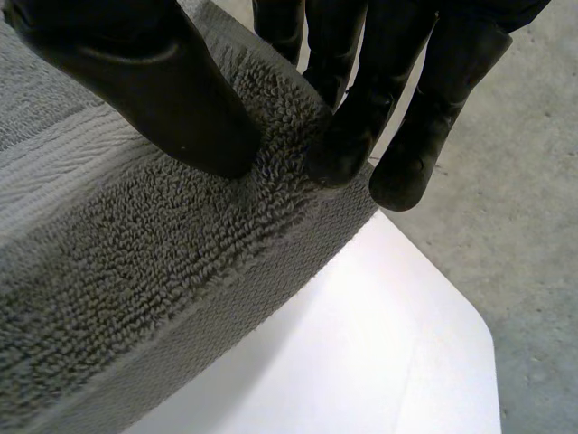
Q1. Tell me how far into the scene pixel 514,169 sits, measured from the camera. Roughly is fine.
A1. 488 mm

Q2. What's the camera depth reading for pixel 488,128? Roughly is fine.
A2. 487 mm

Q3. which is nearer, pixel 537,185 or pixel 517,336
A3. pixel 537,185

Q4. What depth would a depth sensor at the camera report for pixel 517,261? Roughly is fine.
A4. 523 mm

Q5. Is pixel 561,350 less than 1000 mm out from the lens?
A5. yes

Q6. I'm wondering how far pixel 537,185 is from pixel 488,128. Roughly is fine.
A6. 102 mm

